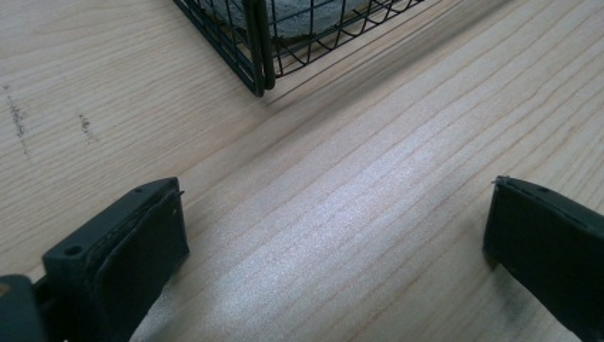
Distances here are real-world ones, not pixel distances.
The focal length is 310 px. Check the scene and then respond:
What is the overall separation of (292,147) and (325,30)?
0.185 feet

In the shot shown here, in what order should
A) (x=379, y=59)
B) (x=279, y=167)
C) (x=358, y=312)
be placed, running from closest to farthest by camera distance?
(x=358, y=312)
(x=279, y=167)
(x=379, y=59)

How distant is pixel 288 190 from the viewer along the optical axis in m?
0.106

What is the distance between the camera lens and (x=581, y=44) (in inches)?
5.34

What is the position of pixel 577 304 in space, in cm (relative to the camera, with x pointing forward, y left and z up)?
(6.3, -5.7, -2.8)

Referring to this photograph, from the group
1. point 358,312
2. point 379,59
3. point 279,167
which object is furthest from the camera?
point 379,59

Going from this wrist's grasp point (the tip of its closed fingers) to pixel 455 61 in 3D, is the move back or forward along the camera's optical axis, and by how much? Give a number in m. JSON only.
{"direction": "forward", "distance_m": 0.019}

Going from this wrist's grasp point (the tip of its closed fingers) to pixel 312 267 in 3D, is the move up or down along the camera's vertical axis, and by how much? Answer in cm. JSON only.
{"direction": "down", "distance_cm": 2.3}

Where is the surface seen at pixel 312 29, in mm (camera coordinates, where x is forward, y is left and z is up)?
(128, -5, 59)

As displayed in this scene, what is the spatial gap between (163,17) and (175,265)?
12.0 centimetres

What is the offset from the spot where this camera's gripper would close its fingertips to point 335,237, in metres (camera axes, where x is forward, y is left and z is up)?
(-0.014, 0.000, -0.015)

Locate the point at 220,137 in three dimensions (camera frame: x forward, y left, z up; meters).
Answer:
(0.116, 0.030, 0.012)

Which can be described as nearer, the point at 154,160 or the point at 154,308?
the point at 154,308

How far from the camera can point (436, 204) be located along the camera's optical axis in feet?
0.340

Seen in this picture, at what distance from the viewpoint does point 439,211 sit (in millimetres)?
103

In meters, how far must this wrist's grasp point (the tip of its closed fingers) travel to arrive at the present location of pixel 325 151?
0.014

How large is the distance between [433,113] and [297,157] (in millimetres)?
57

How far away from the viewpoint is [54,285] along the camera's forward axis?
0.052m

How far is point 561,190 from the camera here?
106 millimetres

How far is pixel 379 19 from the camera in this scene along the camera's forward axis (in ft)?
0.470

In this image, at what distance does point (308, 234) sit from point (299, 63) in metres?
0.074

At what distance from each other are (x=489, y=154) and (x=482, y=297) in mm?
50

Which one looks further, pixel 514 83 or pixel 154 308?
pixel 514 83

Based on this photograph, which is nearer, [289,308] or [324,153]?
[289,308]

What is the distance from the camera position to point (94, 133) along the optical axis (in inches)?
4.62

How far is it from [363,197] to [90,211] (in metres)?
0.093

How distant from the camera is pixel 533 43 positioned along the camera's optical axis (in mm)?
136
